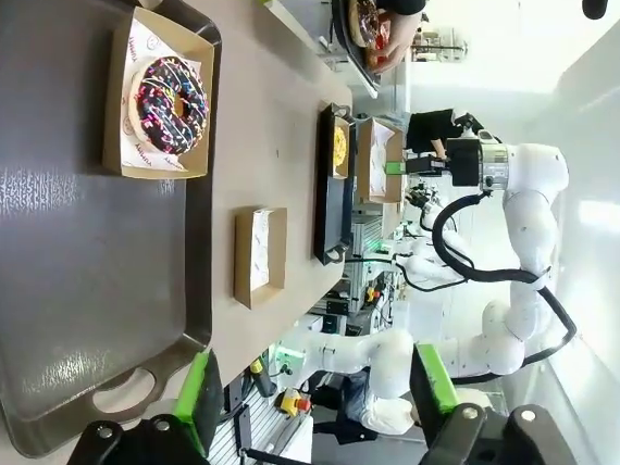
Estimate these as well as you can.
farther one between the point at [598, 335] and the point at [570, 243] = The point at [570, 243].
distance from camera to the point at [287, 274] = 765 millimeters.
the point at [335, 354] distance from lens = 1105 millimeters.
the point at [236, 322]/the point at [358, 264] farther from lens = The point at [358, 264].
